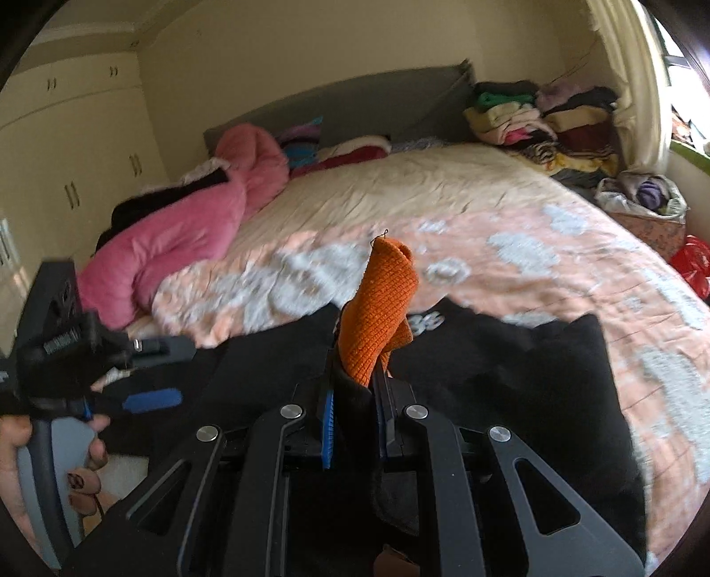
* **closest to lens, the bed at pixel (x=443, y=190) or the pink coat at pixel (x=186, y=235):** pink coat
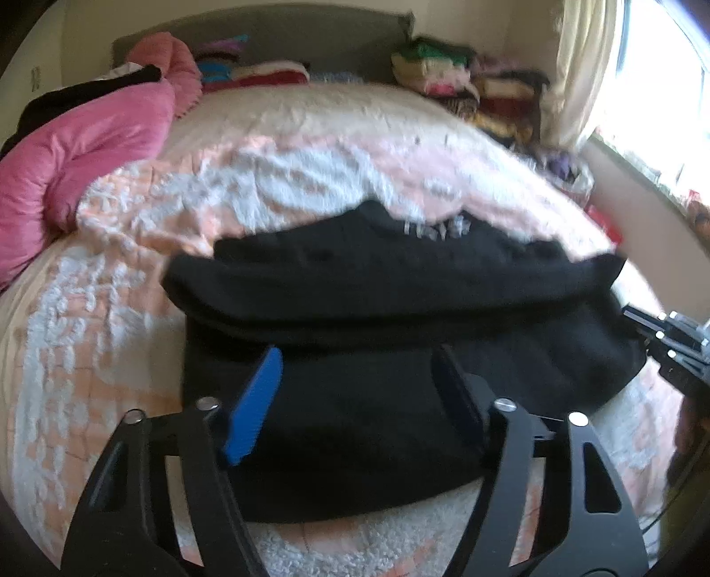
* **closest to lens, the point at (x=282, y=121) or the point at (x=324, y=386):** point at (x=324, y=386)
